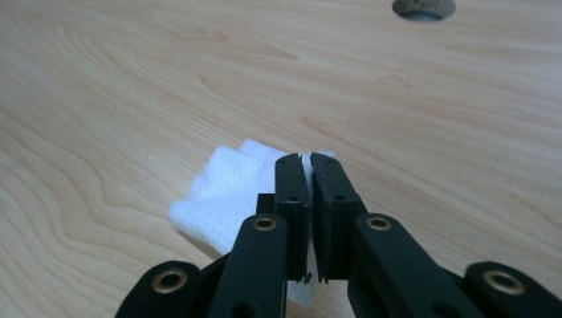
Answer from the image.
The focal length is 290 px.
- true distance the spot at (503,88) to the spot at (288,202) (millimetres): 179
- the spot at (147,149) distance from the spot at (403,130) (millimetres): 163
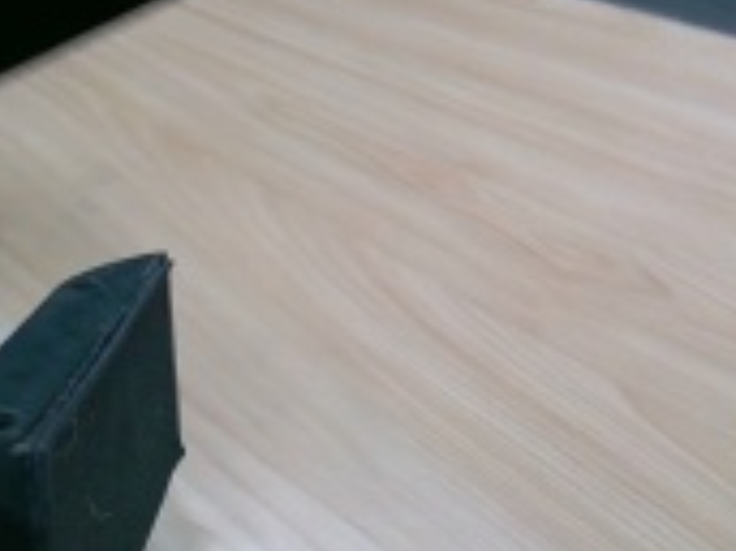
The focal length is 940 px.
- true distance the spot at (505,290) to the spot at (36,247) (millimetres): 223
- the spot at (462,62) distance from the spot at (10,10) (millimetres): 1144
